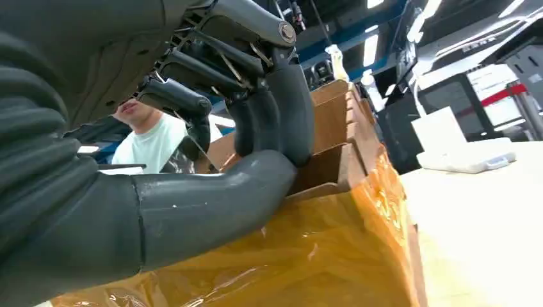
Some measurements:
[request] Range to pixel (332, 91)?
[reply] 24.0 centimeters.
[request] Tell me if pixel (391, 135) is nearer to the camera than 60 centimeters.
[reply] No.
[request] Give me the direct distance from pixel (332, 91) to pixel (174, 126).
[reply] 89.7 centimeters.
